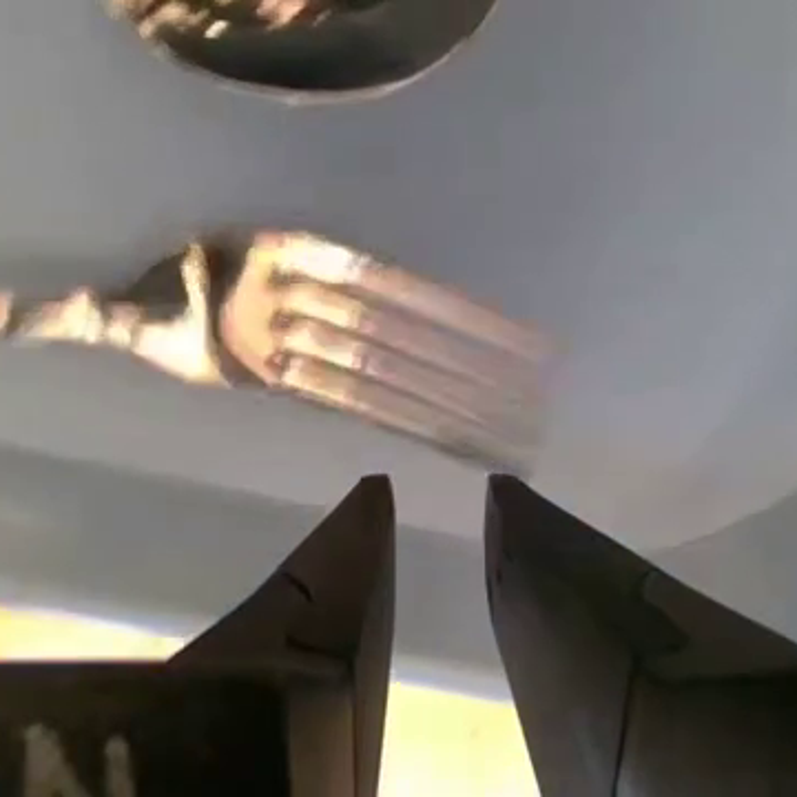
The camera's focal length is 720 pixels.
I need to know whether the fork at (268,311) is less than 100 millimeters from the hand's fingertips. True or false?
true
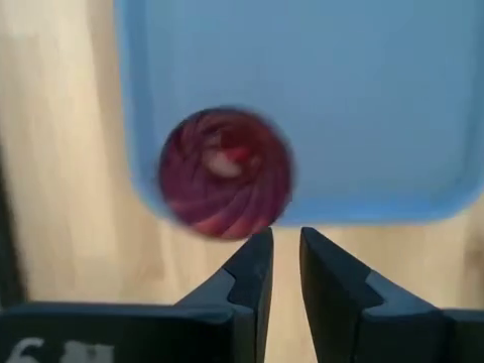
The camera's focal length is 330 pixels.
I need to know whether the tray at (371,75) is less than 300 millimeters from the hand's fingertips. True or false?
true
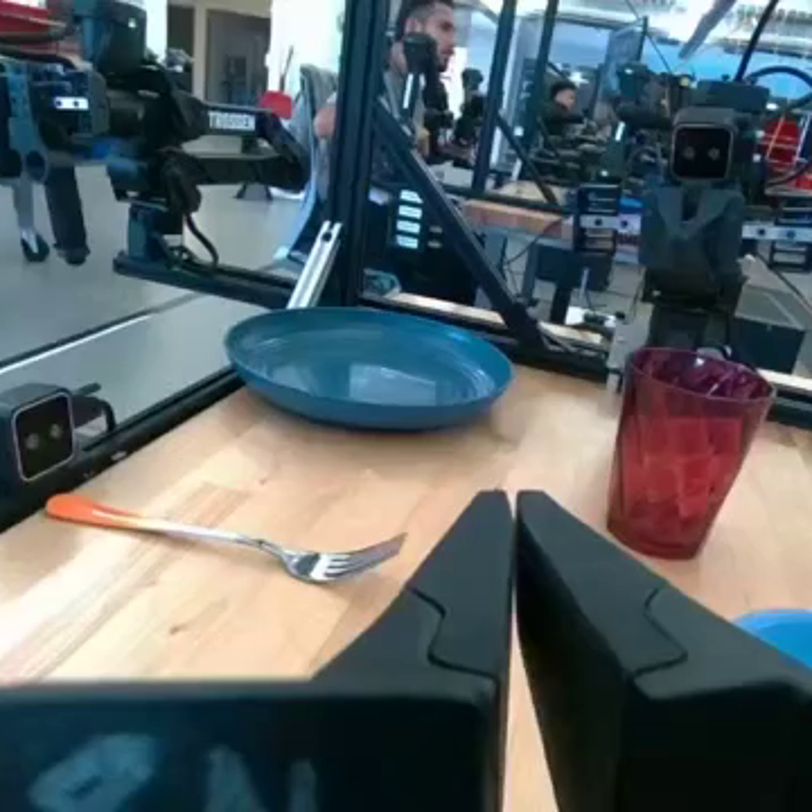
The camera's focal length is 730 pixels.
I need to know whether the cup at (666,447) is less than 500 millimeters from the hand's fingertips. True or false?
true
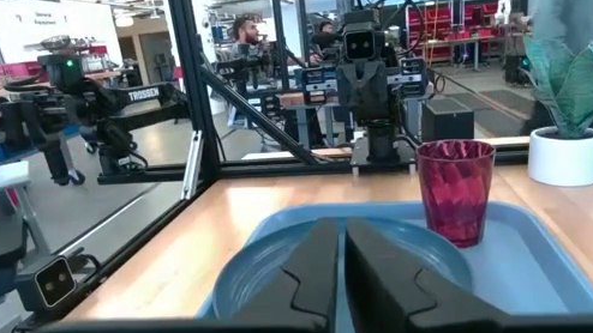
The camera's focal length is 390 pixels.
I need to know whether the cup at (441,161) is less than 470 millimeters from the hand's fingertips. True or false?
true
